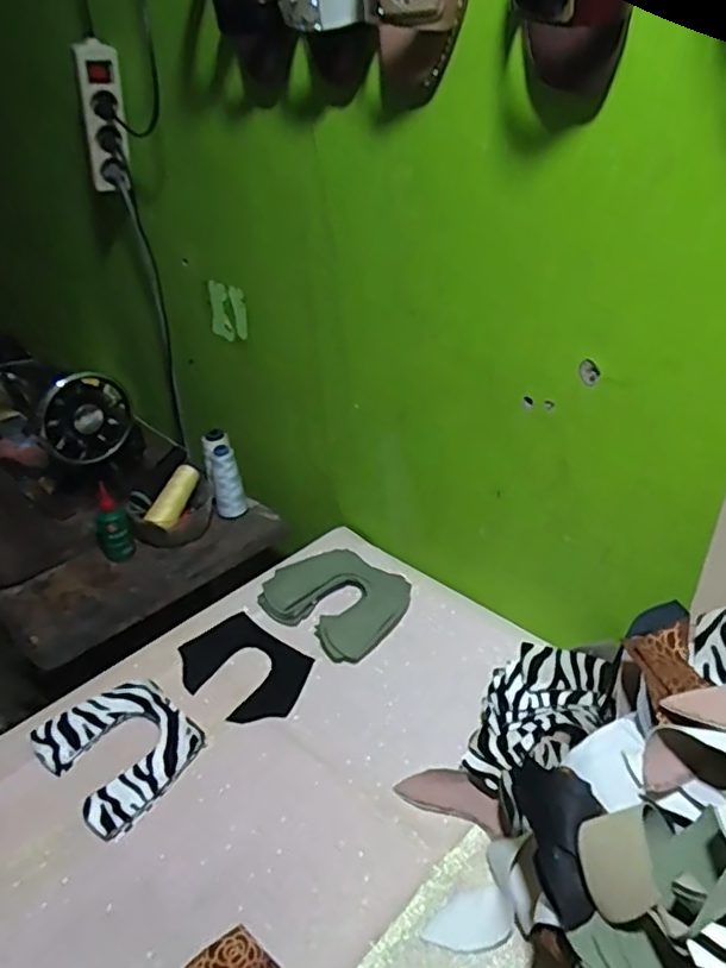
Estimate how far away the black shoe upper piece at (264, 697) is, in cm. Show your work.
Edges: (182, 644), (288, 715)
Physical size ~ 14.7 cm
Apparent size = sqrt((288 - 182)**2 + (715 - 644)**2) = 128 px
Focal length ~ 690 px
Depth = focal length * physical size / apparent size = 690 * 14.7 / 128 = 79.2 cm
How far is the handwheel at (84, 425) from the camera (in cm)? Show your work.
Edges: (36, 419), (134, 419)
Physical size ~ 14.2 cm
Apparent size = 134 - 36 = 98 px
Depth = focal length * physical size / apparent size = 690 * 14.2 / 98 = 100.0 cm
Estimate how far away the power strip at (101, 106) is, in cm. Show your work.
Edges: (91, 37), (115, 191)
Physical size ~ 21.2 cm
Apparent size = sqrt((115 - 91)**2 + (191 - 37)**2) = 156 px
Depth = focal length * physical size / apparent size = 690 * 21.2 / 156 = 93.8 cm
